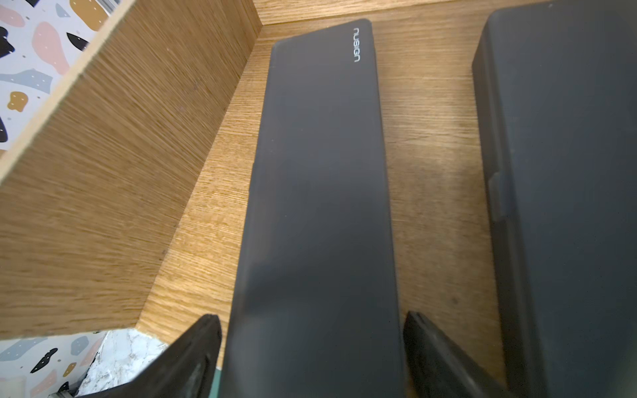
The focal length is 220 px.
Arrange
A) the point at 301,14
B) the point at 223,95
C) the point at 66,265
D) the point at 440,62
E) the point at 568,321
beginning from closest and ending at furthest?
1. the point at 568,321
2. the point at 66,265
3. the point at 440,62
4. the point at 223,95
5. the point at 301,14

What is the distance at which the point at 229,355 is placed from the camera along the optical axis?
0.09m

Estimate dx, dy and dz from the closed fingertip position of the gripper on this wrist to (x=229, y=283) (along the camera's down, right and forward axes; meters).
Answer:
(-0.006, -0.048, 0.032)

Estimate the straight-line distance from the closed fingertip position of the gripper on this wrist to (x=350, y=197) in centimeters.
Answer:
5.4

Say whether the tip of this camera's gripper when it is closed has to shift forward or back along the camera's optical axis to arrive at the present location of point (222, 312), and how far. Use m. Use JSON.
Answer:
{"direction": "forward", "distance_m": 0.027}

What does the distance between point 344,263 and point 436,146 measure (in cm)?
8.5

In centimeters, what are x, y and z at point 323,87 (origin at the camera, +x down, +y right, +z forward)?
(-6.1, 0.6, 13.1)

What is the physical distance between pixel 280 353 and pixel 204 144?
139 mm

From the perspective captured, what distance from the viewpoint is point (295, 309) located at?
8.6 centimetres

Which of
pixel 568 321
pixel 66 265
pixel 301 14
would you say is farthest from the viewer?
pixel 301 14

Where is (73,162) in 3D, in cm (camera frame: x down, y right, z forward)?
(-1.5, -10.6, 9.8)

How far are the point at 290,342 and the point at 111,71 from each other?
0.14 m

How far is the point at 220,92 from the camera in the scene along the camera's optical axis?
17.3 cm

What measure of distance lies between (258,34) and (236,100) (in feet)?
0.24

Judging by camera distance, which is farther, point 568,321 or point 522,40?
point 522,40

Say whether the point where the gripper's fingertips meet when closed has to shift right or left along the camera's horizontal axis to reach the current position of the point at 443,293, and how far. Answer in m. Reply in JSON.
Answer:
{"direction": "right", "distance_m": 0.057}

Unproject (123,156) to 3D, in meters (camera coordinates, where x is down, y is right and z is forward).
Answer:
(-0.020, -0.099, 0.116)

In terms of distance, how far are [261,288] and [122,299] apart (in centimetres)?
9.1

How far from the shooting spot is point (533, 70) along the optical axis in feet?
0.33

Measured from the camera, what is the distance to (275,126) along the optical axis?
0.13 metres

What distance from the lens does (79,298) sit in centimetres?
10.5

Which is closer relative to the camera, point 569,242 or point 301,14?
point 569,242

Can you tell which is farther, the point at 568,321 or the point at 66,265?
the point at 66,265

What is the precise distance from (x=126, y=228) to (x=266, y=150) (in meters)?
0.09

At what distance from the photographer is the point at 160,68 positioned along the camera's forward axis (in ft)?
0.42

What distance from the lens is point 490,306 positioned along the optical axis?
0.09 m

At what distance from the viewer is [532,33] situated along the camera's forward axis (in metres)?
0.11
